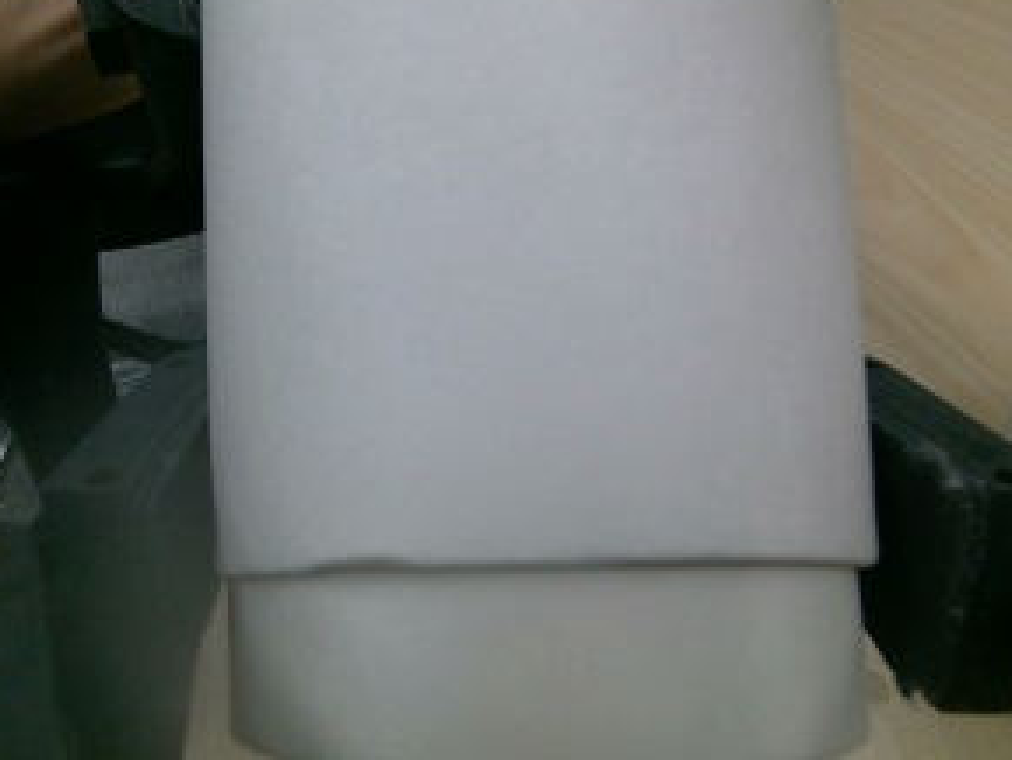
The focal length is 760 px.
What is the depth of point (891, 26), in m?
0.404
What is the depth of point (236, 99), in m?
0.070
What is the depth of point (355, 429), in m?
0.061
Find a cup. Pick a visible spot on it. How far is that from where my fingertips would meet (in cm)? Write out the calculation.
Where the fingertips would meet: at (503, 383), depth ≈ 11.2 cm
Cup: at (527, 271), depth ≈ 6.1 cm
Ahead = object depth - fingertip depth = 6.1 - 11.2 = -5.1 cm
Right of the fingertips ≈ -0.2 cm
Down from the fingertips ≈ -1.2 cm
Distance = √(ahead² + right² + down²) = √((-5.1)² + (-0.2)² + (-1.2)²) = 5.2 cm
